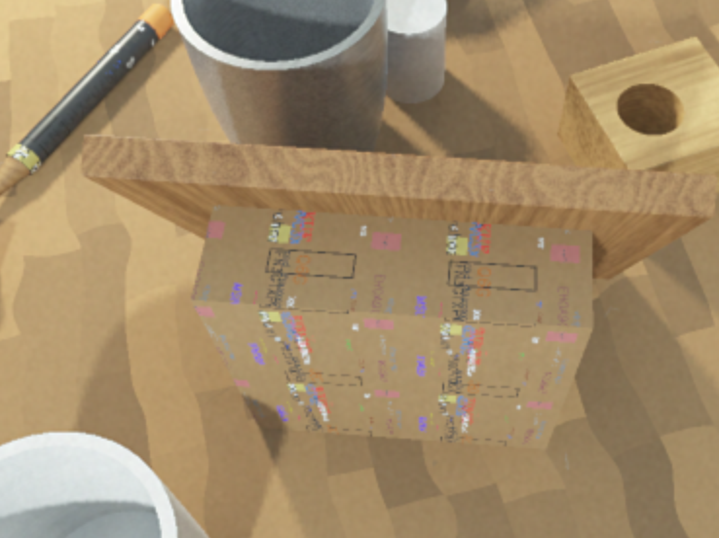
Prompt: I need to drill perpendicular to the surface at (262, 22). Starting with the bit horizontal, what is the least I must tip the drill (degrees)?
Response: 5

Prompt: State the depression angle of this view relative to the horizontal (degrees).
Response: 59

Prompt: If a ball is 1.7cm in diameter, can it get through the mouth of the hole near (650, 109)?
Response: Yes

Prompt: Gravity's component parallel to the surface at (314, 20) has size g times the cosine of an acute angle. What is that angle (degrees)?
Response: 6

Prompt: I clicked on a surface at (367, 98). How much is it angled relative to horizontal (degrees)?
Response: 86

